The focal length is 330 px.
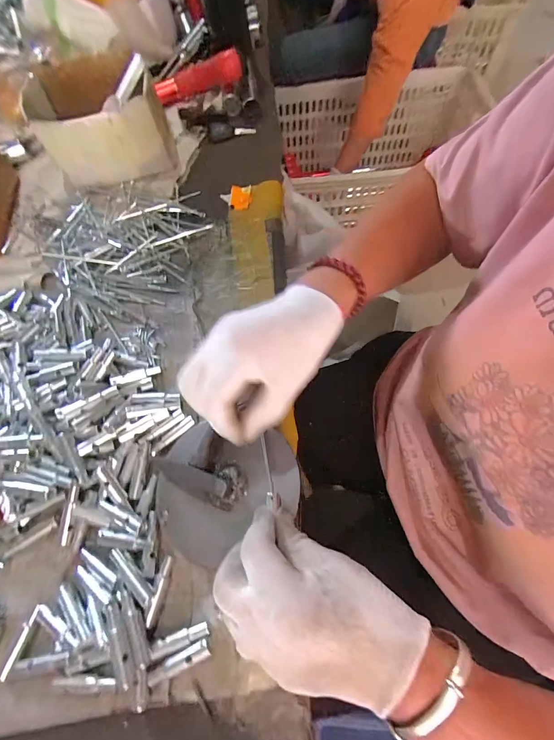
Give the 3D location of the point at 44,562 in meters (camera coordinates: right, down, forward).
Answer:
(-0.200, 0.164, 0.282)

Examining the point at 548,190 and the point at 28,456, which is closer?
the point at 548,190

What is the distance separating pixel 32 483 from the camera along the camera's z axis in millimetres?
295

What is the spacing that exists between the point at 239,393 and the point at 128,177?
0.427 m

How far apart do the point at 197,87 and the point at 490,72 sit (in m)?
1.578

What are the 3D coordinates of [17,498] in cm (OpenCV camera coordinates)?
(-22.9, 11.4, 29.1)

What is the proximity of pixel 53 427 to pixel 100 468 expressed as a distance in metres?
0.059

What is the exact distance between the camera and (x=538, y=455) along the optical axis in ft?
0.671

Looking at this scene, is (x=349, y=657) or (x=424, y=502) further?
(x=424, y=502)

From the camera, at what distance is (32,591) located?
0.275 m

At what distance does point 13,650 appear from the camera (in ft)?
0.851

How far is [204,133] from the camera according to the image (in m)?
0.514

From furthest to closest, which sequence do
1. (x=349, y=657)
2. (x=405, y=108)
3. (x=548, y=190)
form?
1. (x=405, y=108)
2. (x=548, y=190)
3. (x=349, y=657)

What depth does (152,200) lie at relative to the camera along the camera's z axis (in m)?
0.459

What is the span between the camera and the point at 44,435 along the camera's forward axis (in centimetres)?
30.6

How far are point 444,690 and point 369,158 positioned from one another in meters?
1.461

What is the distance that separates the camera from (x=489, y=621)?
0.307 m

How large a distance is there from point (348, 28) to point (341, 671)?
1.558m

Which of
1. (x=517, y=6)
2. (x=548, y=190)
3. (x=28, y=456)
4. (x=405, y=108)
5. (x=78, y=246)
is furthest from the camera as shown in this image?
(x=517, y=6)

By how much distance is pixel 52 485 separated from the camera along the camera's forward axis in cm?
29.6

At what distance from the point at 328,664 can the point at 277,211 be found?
45.1 cm

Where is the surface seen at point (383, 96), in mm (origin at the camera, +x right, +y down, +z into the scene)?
(317, -819, 993)

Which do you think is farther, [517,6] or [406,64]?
[517,6]
